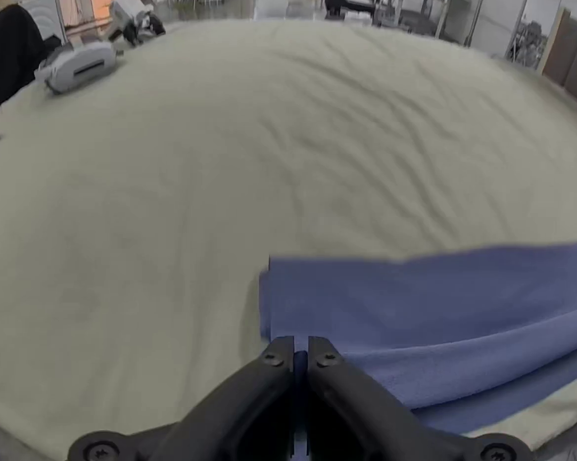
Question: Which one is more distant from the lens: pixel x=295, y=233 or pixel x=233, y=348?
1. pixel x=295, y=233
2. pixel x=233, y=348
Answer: 1

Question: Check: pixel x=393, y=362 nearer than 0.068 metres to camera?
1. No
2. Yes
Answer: 1

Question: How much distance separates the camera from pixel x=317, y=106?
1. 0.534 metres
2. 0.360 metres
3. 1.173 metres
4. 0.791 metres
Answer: 2

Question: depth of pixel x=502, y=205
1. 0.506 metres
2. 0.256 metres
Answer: 2

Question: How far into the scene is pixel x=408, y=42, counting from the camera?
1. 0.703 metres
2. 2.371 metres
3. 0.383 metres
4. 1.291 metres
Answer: 1

